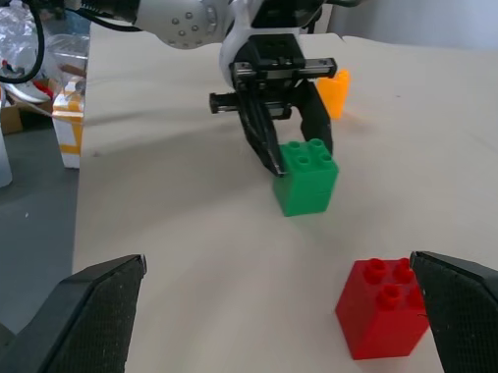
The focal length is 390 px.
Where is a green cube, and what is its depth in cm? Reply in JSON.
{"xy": [305, 177], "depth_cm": 24.3}
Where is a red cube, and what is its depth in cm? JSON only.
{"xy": [382, 305], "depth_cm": 16.4}
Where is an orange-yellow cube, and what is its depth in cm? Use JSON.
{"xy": [336, 92], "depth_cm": 37.4}
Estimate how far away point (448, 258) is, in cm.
9.3
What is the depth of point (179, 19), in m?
0.31
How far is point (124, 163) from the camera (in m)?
0.29
